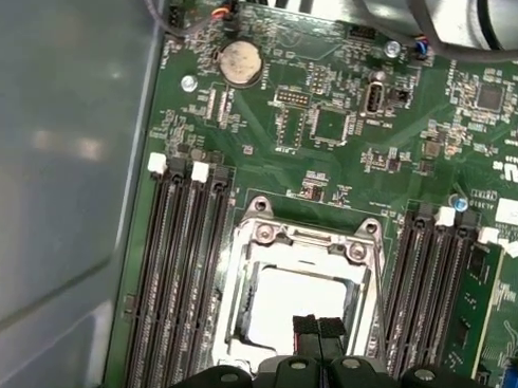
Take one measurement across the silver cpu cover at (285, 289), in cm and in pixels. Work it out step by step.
Actual span ≈ 7.6 cm
Edge pixels: (225, 278), (375, 306)
Span in pixels = √((375 − 225)² + (306 − 278)²) = 153 px
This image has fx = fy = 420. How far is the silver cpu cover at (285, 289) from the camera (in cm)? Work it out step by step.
Distance = focal length × actual span ÷ span in pixels = 420 × 7.6 ÷ 153 = 20.9 cm
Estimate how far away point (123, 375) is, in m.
0.21
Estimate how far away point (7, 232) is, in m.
0.12
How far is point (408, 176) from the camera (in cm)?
20.7
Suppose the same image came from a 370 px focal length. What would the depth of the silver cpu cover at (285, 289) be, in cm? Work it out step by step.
Distance = focal length × actual span ÷ span in pixels = 370 × 7.6 ÷ 153 = 18.4 cm
